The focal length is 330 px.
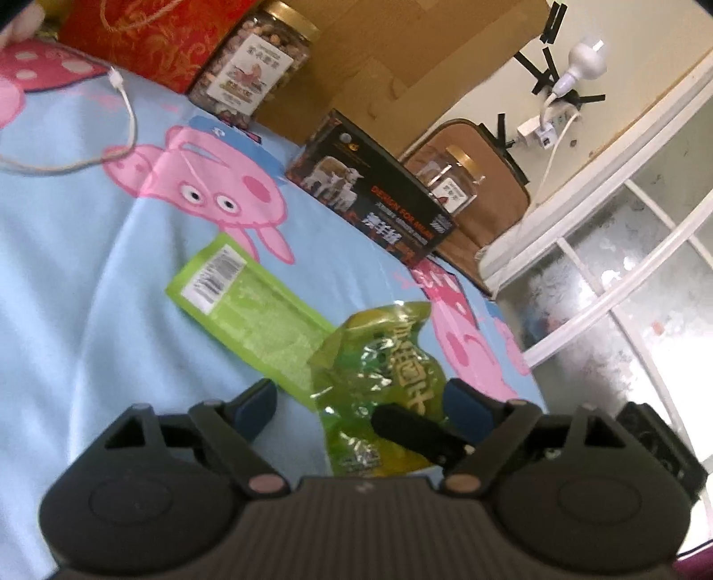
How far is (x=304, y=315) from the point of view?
0.200m

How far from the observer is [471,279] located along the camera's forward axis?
66.5cm

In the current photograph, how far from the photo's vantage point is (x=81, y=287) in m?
0.101

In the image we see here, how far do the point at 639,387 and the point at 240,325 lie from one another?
2.465 feet

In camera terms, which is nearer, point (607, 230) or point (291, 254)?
point (291, 254)

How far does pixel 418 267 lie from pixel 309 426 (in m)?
0.331

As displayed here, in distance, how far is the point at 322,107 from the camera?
1.527 feet

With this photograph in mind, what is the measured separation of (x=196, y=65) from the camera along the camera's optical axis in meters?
0.259

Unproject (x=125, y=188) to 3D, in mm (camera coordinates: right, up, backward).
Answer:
(-138, 68, -147)

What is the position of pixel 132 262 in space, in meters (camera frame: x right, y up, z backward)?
(-0.111, 0.021, -0.129)

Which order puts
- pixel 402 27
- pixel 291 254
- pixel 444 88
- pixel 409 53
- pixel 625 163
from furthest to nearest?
pixel 625 163
pixel 444 88
pixel 409 53
pixel 402 27
pixel 291 254

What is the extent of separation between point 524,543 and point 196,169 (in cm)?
27.0

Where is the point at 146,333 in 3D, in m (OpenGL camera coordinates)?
(-0.091, -0.011, -0.117)

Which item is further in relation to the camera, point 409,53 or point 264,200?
point 409,53

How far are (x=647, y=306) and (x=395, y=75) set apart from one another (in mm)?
688

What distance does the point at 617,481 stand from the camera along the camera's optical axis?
1.88 inches

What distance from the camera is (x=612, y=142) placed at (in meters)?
0.632

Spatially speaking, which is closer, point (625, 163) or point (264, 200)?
point (264, 200)

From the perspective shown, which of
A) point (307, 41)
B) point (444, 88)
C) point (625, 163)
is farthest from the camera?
point (625, 163)

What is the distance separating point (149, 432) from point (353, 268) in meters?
0.247

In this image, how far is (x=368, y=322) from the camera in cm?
15.8

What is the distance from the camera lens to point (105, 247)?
4.72 inches
